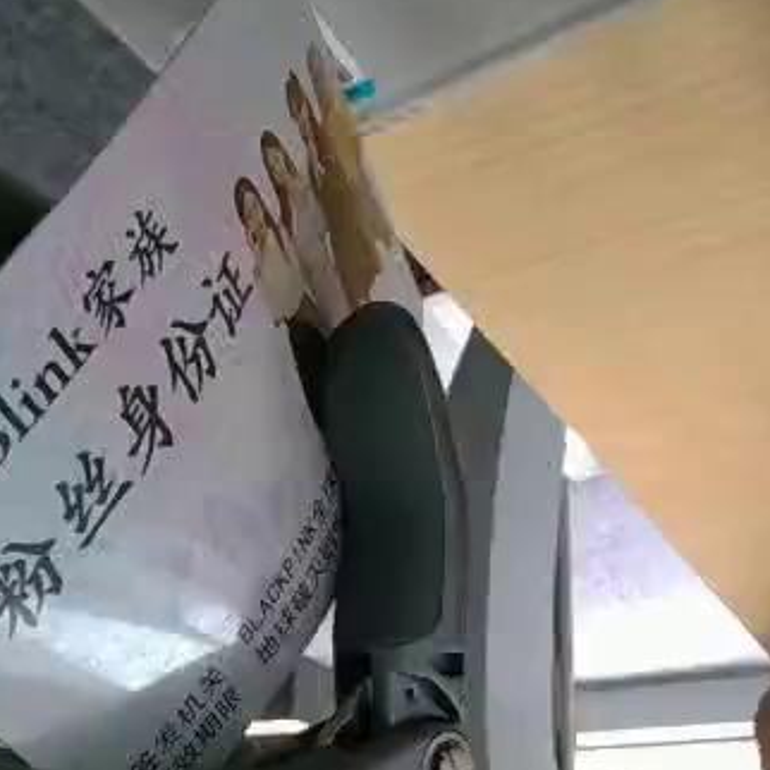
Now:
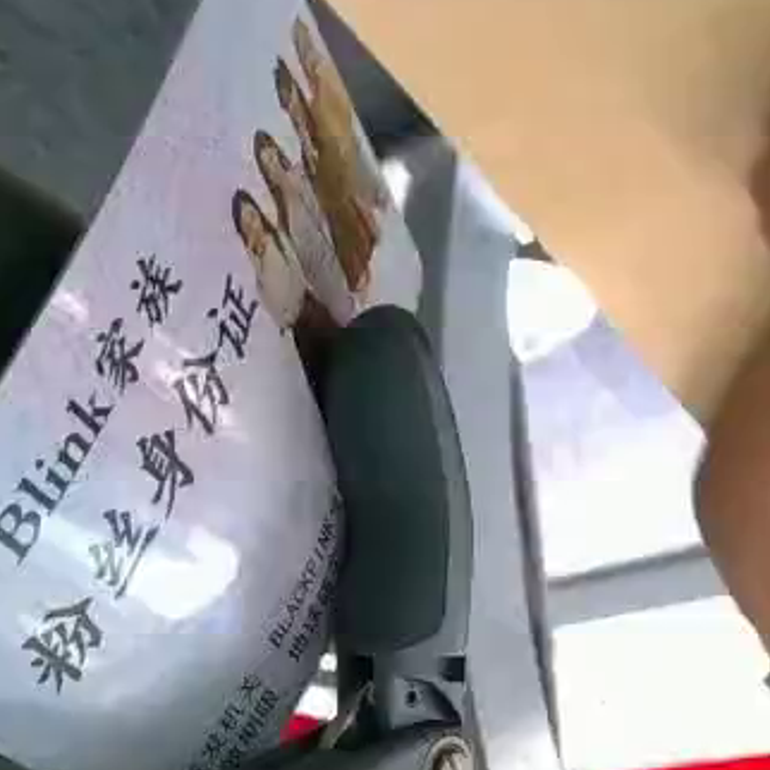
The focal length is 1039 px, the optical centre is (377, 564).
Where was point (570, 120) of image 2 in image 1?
[713, 438]
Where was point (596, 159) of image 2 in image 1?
[731, 467]
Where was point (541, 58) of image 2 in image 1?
[697, 392]
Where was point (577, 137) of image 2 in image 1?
[716, 450]
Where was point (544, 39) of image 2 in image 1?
[704, 379]
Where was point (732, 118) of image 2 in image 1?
out of view
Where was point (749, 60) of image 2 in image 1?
out of view
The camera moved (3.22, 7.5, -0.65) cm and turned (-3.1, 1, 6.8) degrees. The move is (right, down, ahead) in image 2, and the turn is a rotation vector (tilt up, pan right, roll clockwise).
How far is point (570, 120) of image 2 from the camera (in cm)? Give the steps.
Match in image 1: (713, 438)
Lens distortion: small
With the camera's turn undone = (713, 438) rotated by (3.1, -1, -6.8) degrees = (675, 343)
Shift in y = 343 - 120 = 223 px
Pixels from centre = 343 - 564 = -221 px
Depth = (focal length * move down - pixels from centre * move ahead) / shift = (1039 * 7.5 - (-221) * (-0.65)) / 223 = (7792.5 - 143.65) / 223 = 7648.85 / 223 = 34.3 cm
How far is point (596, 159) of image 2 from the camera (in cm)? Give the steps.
Match in image 1: (731, 467)
Lens distortion: small
With the camera's turn undone = (731, 467) rotated by (3.1, -1, -6.8) degrees = (696, 370)
Shift in y = 370 - 159 = 211 px
Pixels from centre = 370 - 564 = -194 px
Depth = (focal length * move down - pixels from centre * move ahead) / shift = (1039 * 7.5 - (-194) * (-0.65)) / 211 = (7792.5 - 126.1) / 211 = 7666.4 / 211 = 36.3 cm
